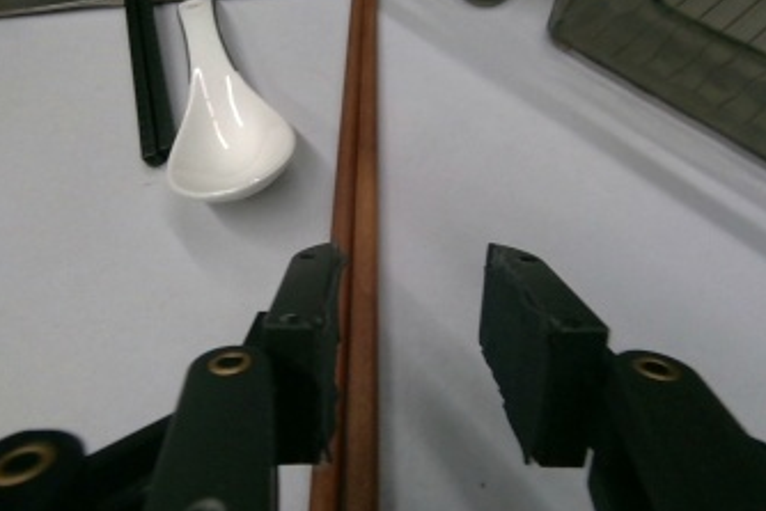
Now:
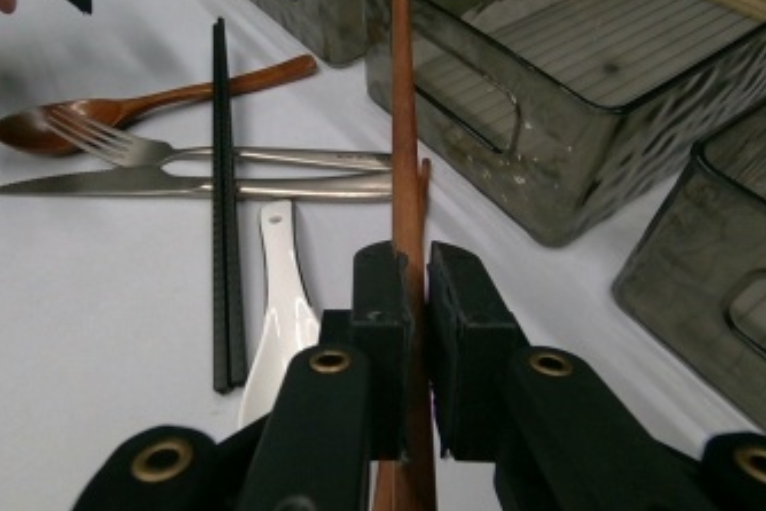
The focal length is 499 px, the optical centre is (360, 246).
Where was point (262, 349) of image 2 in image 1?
[187, 120]
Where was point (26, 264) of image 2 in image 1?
out of view
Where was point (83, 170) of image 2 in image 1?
out of view
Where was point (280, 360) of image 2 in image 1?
[209, 122]
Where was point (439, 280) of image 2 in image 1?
on the gripper
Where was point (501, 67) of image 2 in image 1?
out of view
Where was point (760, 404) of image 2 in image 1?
[693, 93]
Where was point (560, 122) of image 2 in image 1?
out of view
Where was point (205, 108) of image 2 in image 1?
out of view
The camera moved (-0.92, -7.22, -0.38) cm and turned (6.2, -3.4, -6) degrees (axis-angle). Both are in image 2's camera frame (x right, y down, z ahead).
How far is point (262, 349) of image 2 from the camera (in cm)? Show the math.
Match in image 1: (187, 120)
Lens distortion: small
With the camera's turn undone = (187, 120) rotated by (-6.2, 3.4, 6) degrees = (234, 163)
Shift in y = 163 - 349 = -186 px
Pixels from centre = 163 - 246 = -83 px
Depth = (focal length · move down - pixels from centre · move ahead) / shift = (499 · (-7.22) - (-83) · (-0.38)) / (-186) = (-3602.78 - 31.54) / (-186) = -3634.32 / (-186) = 19.5 cm
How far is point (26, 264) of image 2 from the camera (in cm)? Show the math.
Match in image 1: out of view, so can't triangulate
Estimated depth ≈ 23.5 cm
